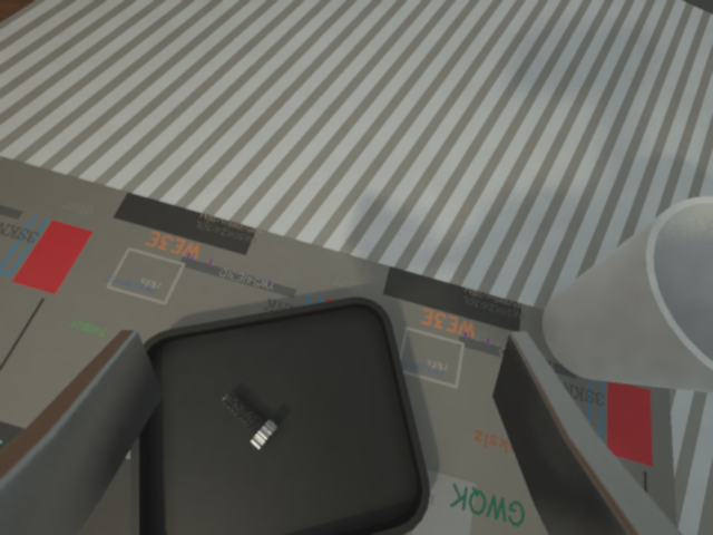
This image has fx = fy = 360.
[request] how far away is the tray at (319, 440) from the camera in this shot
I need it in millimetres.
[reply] roughly 188 millimetres
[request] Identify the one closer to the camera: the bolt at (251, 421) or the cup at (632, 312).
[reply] the cup
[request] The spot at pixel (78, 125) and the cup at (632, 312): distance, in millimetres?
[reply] roughly 340 millimetres
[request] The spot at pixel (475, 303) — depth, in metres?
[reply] roughly 0.225 metres
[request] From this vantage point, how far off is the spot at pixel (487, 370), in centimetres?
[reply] roughly 21.1 centimetres
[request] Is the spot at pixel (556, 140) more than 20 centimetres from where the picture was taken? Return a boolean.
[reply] true
